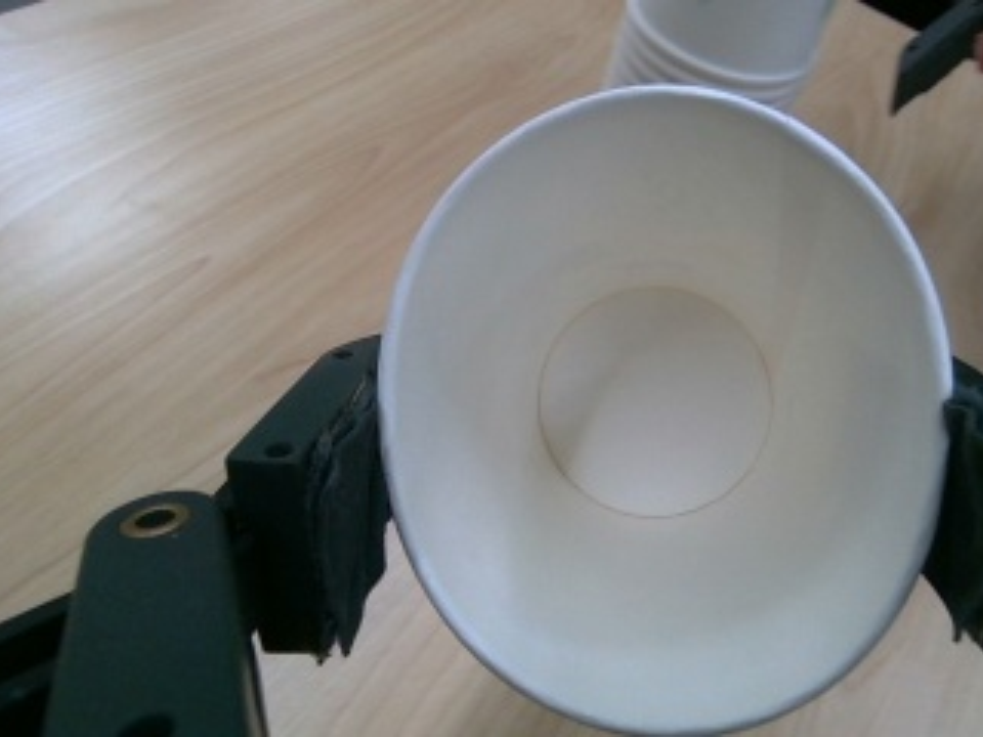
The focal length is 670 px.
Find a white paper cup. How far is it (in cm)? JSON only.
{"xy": [668, 357], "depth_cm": 12.9}
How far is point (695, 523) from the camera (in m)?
0.12
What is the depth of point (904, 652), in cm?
22.9
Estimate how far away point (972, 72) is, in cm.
48.5
